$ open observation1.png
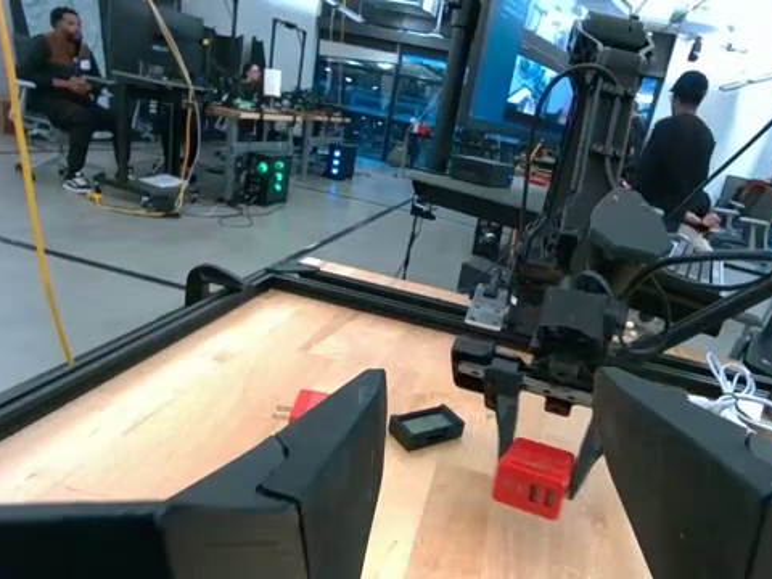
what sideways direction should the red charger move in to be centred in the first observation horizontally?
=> left
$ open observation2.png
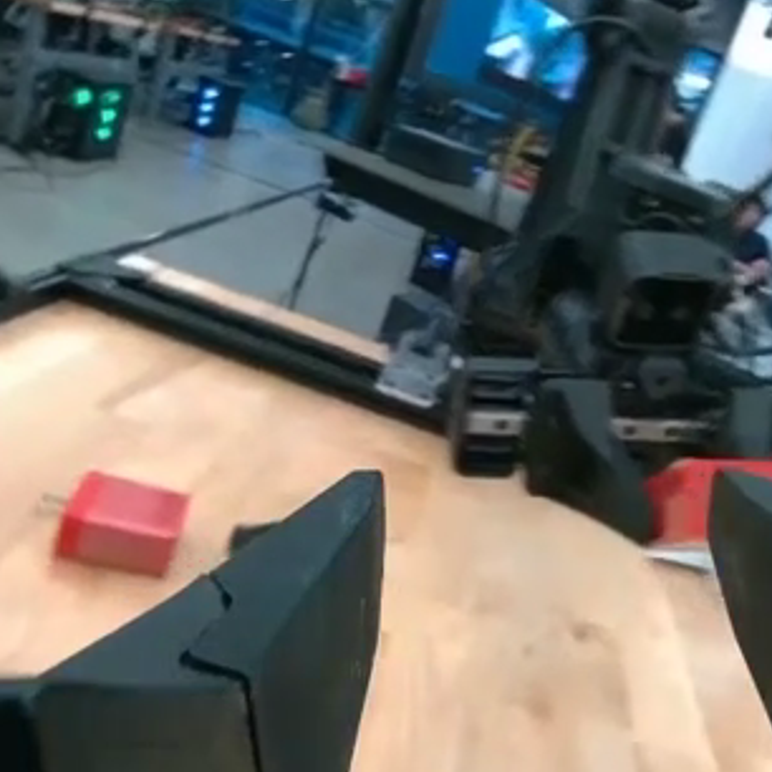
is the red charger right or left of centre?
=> left
